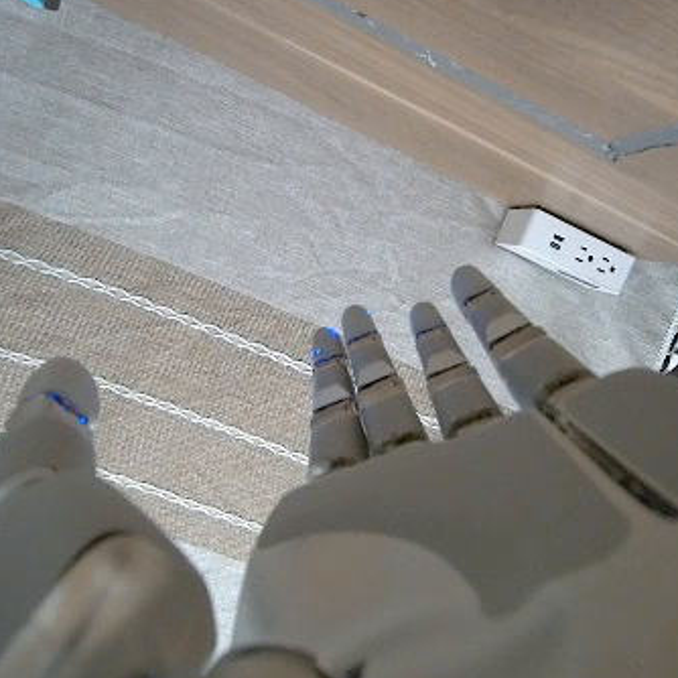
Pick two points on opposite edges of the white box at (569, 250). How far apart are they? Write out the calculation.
Physical size ~ 15.3 cm
Endpoints: (504, 221), (628, 277)
Size in the image = sqrt((628 - 504)**2 + (277 - 221)**2) = 136 px
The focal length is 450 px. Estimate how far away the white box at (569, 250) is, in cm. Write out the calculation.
Depth = focal length * physical size / size in the image = 450 * 15.3 / 136 = 50.6 cm
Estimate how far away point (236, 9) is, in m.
0.34
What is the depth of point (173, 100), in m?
0.52
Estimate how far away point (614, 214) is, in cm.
41.8
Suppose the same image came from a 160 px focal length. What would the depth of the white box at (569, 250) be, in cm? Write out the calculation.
Depth = focal length * physical size / size in the image = 160 * 15.3 / 136 = 18.0 cm
